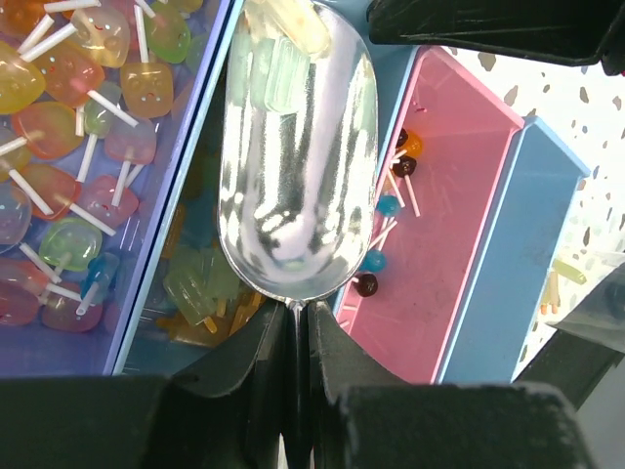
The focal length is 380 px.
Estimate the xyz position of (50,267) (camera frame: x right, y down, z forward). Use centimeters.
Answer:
(-10.9, 1.2, 15.3)

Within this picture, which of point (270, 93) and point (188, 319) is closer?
point (270, 93)

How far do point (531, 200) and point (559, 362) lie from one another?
223 mm

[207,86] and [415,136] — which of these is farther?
[415,136]

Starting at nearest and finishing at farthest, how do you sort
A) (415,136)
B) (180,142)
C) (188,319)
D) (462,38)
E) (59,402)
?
(59,402) < (180,142) < (462,38) < (188,319) < (415,136)

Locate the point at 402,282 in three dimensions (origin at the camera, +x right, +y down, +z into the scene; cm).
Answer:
(5.0, 2.7, 22.9)

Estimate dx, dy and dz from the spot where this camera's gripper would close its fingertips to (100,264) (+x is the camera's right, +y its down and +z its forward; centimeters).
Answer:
(-8.4, -1.3, 1.0)

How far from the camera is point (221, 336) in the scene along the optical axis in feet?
0.641

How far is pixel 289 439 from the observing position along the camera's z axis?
102 mm

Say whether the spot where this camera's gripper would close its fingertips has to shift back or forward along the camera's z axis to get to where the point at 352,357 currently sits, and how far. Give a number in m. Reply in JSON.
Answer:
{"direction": "back", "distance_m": 0.059}

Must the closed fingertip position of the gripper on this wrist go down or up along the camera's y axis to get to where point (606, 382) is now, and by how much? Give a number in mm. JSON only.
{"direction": "down", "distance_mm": 148}

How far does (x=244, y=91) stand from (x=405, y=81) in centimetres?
6.7

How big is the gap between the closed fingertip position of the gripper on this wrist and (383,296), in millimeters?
102

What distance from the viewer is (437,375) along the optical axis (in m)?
0.203

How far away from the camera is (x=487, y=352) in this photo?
269mm

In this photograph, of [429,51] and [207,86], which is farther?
[429,51]

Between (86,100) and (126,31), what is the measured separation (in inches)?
1.24

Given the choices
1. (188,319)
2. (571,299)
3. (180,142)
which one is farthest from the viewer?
(571,299)

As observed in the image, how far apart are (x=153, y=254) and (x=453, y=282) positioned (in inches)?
5.87

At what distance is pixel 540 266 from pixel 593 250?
19.5 centimetres

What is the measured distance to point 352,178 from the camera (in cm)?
13.8

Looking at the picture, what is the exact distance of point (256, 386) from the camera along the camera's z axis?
0.232 feet

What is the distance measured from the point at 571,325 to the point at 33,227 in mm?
460

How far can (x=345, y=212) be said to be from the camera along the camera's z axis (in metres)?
0.137

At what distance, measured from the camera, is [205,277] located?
7.38 inches

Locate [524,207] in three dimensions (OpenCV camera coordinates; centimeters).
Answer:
(14.6, -2.1, 26.9)

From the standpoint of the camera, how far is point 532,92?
309mm
